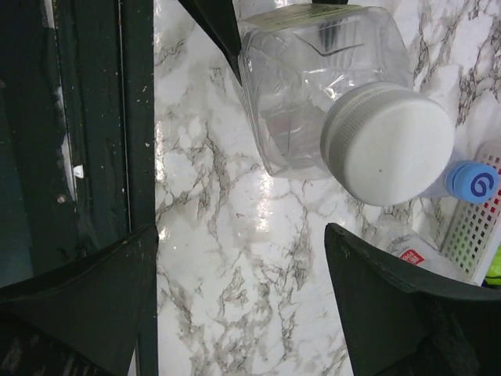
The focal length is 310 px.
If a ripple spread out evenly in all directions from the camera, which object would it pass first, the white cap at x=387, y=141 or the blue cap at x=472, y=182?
The white cap
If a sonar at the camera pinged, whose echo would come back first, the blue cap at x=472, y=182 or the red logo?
The blue cap
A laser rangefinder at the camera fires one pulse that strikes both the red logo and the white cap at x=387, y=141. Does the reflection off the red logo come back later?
Yes
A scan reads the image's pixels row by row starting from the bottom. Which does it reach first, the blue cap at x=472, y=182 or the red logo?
The red logo
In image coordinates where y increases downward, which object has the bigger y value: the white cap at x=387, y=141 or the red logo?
The red logo
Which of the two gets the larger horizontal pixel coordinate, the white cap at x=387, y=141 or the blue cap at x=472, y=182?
The blue cap
